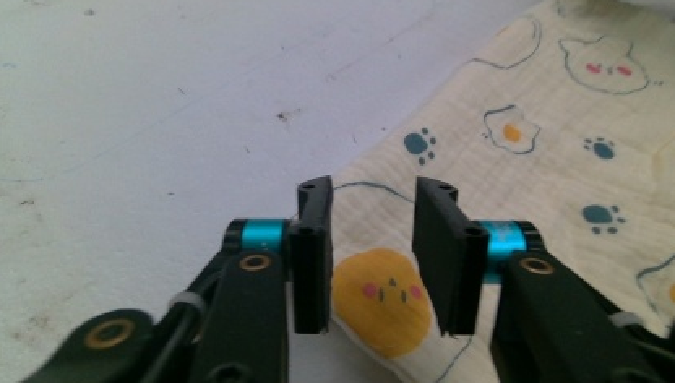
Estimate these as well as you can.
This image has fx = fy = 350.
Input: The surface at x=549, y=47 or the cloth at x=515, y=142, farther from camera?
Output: surface at x=549, y=47
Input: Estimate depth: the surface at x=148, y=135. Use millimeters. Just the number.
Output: 169
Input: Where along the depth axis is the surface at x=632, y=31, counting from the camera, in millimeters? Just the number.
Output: 235
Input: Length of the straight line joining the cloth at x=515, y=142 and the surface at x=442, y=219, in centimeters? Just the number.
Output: 12
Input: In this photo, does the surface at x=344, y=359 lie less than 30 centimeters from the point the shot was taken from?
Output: yes
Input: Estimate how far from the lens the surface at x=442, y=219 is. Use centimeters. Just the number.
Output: 8
